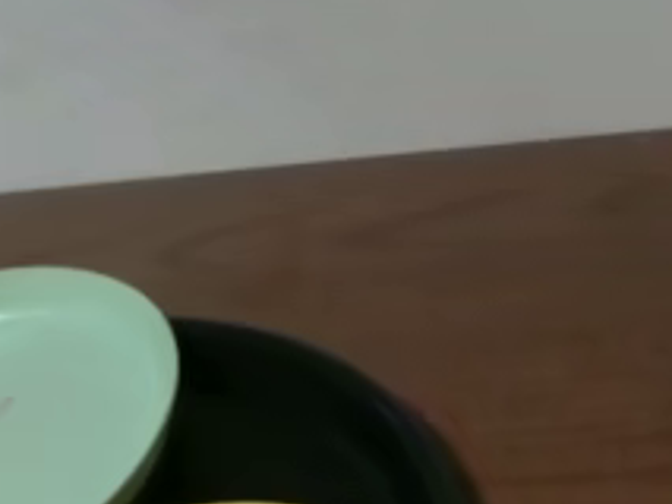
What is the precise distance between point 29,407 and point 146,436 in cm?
6.7

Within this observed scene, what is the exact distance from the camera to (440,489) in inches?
13.34

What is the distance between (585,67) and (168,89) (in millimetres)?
249

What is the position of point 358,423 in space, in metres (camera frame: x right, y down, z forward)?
(0.009, 0.064, 0.383)

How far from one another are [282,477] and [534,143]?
31.1 centimetres

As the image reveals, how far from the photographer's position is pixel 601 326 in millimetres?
431

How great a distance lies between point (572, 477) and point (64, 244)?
1.175ft

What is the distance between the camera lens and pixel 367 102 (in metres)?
0.62

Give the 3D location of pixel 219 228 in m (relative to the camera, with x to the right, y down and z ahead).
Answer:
(-0.063, -0.013, 0.586)

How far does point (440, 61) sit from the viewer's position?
0.59 meters

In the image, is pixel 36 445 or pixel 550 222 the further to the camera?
pixel 550 222

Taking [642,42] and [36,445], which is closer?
[36,445]

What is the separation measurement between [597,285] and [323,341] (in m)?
0.13

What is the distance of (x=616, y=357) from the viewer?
0.41m

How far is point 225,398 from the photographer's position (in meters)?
0.42

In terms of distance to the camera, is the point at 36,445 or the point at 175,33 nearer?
the point at 36,445

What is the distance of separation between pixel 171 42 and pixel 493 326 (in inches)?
11.22

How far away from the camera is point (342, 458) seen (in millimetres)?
375

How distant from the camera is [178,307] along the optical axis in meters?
0.52

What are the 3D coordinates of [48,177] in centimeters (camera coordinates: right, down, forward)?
(-18.2, -4.7, 68.3)

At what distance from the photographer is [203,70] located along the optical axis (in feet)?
2.05
